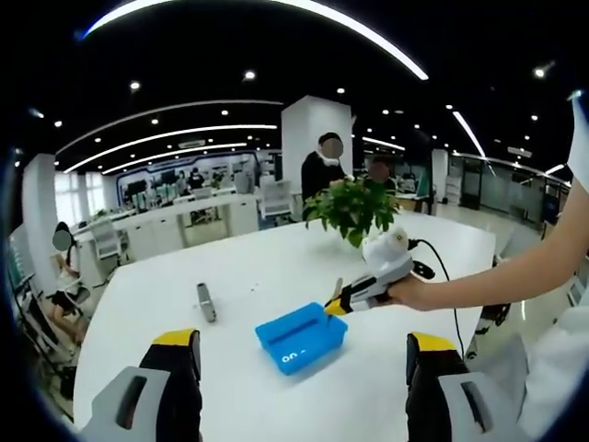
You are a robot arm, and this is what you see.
i need the depth for the point at column 373, row 198
Spell it out.
=> sixty-nine centimetres
I need the actual distance from the point at column 229, row 219 to the point at column 323, row 105, not the on-screen one. Spell it out.
=> two hundred fifty-seven centimetres
So which is further, the point at column 229, row 219 or the point at column 200, row 139?
=> the point at column 200, row 139
Find the real distance, not the image one, between the point at column 267, row 191 and the point at column 200, row 139. Spell it out.
=> three hundred eighty-two centimetres
Find the distance between the point at column 373, row 198 and the point at column 408, row 227. Spell it out.
=> sixty-five centimetres
Say whether the point at column 267, row 191 is located less than 200 centimetres from the camera that shot this.
=> no
Give me the range from the camera to the point at column 408, row 227. Spell it out.
=> one hundred sixteen centimetres
